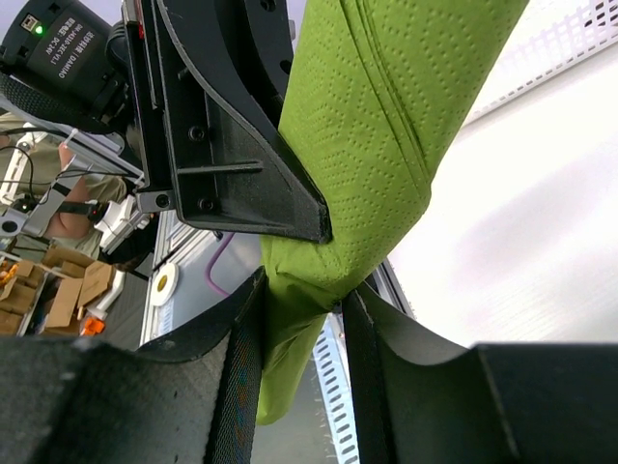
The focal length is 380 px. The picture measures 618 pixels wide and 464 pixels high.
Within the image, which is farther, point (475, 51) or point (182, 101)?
point (182, 101)

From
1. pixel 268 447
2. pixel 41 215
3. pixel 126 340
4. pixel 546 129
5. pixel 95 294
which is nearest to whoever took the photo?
pixel 546 129

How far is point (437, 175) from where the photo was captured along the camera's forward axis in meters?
0.489

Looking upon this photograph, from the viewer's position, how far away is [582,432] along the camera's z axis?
0.029 m

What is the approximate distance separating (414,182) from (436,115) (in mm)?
16

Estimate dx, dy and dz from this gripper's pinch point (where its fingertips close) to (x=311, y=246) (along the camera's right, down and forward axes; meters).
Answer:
(0.003, -0.013, -0.031)

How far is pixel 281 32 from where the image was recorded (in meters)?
0.163

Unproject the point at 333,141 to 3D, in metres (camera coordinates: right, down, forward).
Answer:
(0.006, -0.023, 0.098)

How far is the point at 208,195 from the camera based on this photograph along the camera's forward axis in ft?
0.537

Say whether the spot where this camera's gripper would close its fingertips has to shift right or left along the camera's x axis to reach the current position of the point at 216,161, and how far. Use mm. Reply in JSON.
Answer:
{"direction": "left", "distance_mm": 37}

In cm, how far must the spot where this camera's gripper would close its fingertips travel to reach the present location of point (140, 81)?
10.9

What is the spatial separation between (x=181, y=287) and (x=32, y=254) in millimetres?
4153

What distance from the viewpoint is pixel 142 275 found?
5.834 ft

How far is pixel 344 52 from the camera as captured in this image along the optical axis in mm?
85

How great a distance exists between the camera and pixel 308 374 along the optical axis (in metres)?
0.481

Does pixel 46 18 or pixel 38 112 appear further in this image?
pixel 38 112

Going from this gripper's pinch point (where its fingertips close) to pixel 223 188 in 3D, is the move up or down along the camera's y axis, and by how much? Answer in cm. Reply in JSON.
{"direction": "up", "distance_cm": 3.6}

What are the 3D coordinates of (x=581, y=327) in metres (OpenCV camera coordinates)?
(0.225, 0.079, 0.309)

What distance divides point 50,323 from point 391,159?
4.463 metres

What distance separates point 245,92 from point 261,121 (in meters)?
0.017

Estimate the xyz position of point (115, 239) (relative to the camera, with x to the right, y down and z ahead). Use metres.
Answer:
(-0.703, 0.027, 1.355)

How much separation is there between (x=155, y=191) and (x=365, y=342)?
0.124 m

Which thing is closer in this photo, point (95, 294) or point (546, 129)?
point (546, 129)

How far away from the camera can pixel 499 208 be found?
1.338ft

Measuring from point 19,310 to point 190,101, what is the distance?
14.804ft

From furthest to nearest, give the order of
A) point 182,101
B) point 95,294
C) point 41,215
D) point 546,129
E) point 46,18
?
point 95,294 → point 41,215 → point 546,129 → point 46,18 → point 182,101

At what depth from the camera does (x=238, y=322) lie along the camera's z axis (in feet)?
0.302
